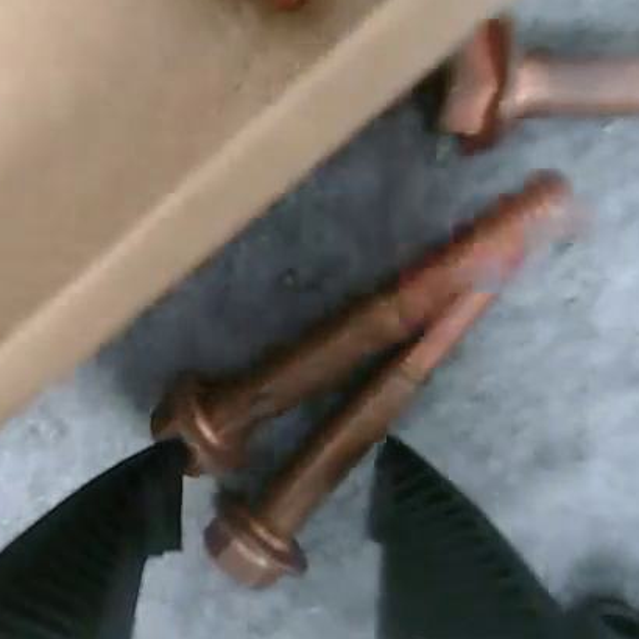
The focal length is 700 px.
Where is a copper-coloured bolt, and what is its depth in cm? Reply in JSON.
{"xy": [253, 546], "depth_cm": 11.7}
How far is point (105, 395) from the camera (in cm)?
12.7
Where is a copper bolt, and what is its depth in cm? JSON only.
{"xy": [215, 416], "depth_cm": 11.6}
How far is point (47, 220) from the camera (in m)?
0.119
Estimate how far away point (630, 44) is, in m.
0.112
